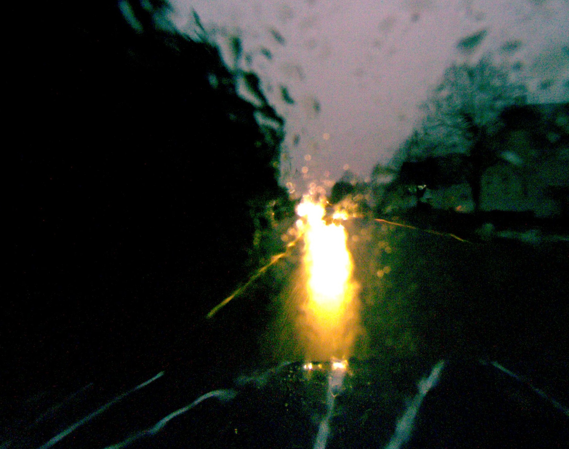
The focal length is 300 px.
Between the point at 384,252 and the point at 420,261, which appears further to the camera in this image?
the point at 384,252

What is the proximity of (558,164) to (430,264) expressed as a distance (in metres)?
22.6

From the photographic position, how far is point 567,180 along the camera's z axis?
66.3ft

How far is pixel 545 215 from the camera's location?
18.5 m

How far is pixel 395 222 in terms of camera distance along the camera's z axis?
83.1ft

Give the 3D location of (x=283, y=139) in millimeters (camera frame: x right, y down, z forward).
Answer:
(35, -4502, 16117)

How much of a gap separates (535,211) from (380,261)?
18337mm

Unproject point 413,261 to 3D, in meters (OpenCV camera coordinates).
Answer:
(3.70, 1.09, 8.17)

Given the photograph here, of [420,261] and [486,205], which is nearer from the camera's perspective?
[420,261]

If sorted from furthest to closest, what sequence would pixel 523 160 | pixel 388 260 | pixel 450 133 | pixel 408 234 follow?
pixel 523 160 → pixel 450 133 → pixel 408 234 → pixel 388 260

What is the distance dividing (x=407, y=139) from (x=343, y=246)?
21729 mm

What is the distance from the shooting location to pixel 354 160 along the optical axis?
4307cm

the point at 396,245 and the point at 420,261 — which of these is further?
the point at 396,245

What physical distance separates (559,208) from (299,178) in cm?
2928

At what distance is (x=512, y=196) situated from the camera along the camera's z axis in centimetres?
2262

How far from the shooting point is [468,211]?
2684 centimetres

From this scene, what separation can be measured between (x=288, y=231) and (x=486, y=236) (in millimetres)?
12070

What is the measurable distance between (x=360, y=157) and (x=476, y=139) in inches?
997

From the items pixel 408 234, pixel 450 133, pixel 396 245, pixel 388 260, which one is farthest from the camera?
pixel 450 133

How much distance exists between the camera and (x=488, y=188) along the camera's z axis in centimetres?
2711

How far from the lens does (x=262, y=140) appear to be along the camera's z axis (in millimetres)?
11586

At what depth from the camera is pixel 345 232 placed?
58.1 ft

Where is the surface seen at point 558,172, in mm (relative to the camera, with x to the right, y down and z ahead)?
(21900, -4129, 20334)
